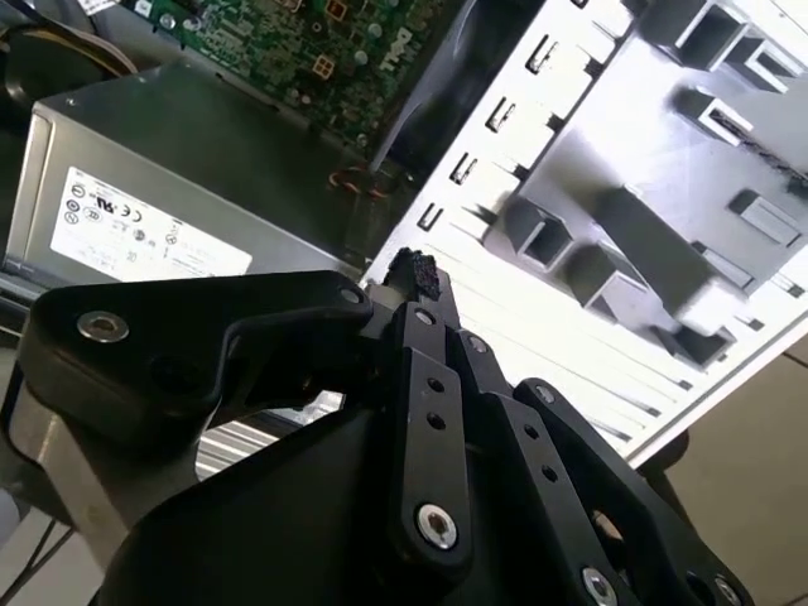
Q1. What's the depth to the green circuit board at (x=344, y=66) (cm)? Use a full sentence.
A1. The z-distance from the camera to the green circuit board at (x=344, y=66) is 30.7 cm.

